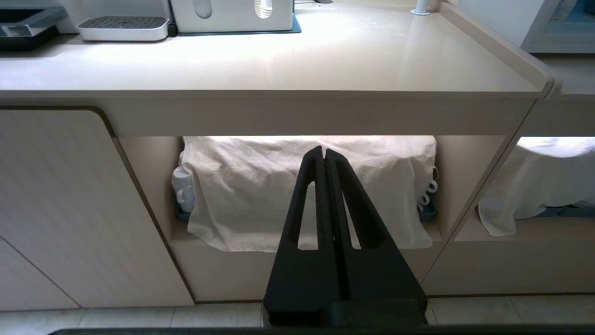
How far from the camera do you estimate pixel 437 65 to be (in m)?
0.625

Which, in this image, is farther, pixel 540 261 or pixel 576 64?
pixel 540 261

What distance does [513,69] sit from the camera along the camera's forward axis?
616mm

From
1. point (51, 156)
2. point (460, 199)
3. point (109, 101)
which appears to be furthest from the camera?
point (460, 199)

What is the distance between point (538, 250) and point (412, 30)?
79.6cm

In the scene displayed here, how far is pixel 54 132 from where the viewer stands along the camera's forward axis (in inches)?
22.51

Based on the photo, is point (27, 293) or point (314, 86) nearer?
point (314, 86)

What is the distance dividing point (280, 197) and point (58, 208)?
0.546m

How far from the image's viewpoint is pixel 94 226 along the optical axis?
772mm

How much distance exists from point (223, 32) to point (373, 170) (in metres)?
0.529

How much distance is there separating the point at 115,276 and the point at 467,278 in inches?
46.89

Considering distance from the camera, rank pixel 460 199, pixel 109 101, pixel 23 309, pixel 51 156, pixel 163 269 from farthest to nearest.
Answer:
pixel 23 309
pixel 163 269
pixel 460 199
pixel 51 156
pixel 109 101

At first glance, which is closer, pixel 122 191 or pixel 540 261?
pixel 122 191

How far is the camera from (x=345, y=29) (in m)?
0.783

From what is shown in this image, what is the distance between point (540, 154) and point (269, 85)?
78.6cm

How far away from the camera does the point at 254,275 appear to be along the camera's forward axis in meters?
1.008

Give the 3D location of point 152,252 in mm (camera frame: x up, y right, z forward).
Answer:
(-231, -412, 861)

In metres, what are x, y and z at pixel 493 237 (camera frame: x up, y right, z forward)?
(-0.201, 0.607, 0.922)

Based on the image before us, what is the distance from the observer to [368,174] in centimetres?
84.7

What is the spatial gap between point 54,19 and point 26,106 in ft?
0.783

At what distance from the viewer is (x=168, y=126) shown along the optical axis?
0.581 meters

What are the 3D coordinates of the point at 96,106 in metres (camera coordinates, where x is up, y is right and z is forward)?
(0.120, -0.364, 0.549)

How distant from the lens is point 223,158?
86.1 cm
